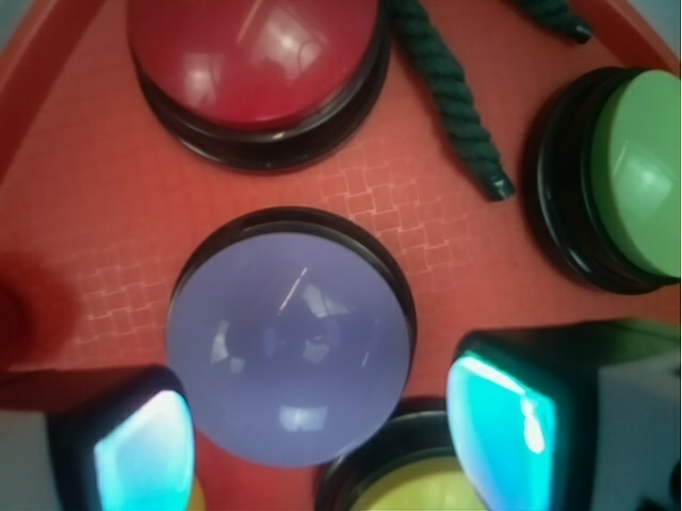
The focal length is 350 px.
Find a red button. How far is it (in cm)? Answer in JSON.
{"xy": [249, 64], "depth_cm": 9.1}
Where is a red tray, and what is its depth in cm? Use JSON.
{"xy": [108, 204], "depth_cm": 12.5}
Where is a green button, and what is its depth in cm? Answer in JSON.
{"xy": [635, 149], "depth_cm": 9.7}
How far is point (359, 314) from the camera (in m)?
0.099
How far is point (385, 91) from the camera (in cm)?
12.3
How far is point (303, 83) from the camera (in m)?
0.094
